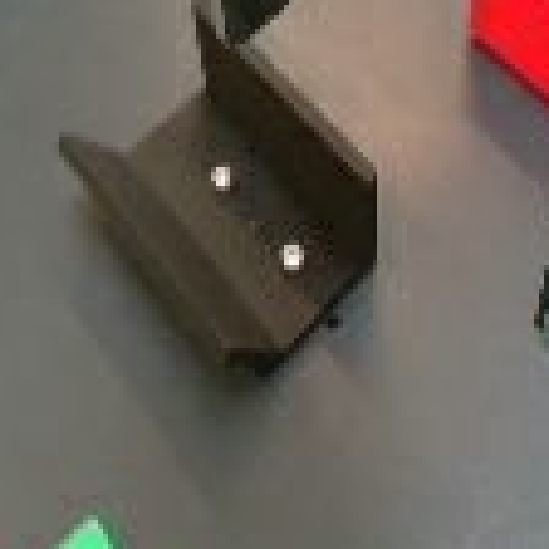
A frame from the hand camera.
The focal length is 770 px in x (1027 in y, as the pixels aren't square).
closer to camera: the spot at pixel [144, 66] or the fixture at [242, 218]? Closer: the fixture at [242, 218]
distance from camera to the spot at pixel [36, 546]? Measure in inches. It's roughly 12.3 in from the lens.
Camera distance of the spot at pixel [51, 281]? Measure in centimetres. Its depth is about 37.1 cm.
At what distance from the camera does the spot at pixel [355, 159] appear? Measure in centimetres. The depth is 32.2 cm.
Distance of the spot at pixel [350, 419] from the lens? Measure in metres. Roughly 0.323 m.
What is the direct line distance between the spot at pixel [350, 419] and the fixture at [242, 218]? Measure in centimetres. roughly 9.4 cm
